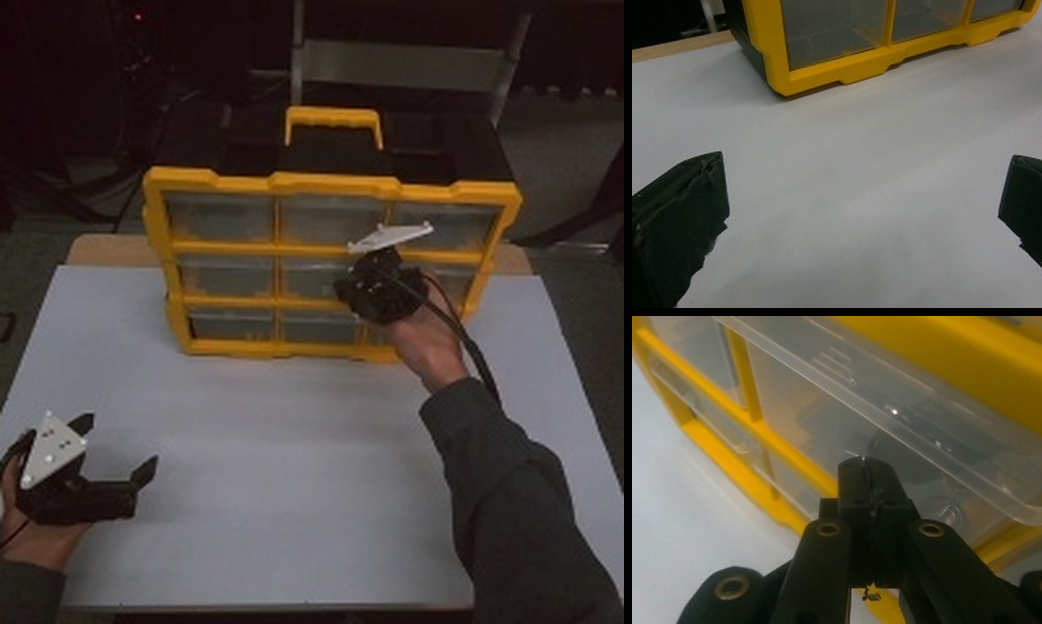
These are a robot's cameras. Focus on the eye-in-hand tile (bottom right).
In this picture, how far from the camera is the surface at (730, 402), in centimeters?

It's roughly 16.8 cm from the lens.

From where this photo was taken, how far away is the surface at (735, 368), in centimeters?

14.2 cm or so.

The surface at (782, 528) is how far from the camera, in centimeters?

25.4 cm from the camera.

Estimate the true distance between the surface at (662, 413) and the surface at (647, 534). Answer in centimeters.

Roughly 13.6 cm.

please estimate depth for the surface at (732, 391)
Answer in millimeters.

163 mm or so.

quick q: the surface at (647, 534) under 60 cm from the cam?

yes

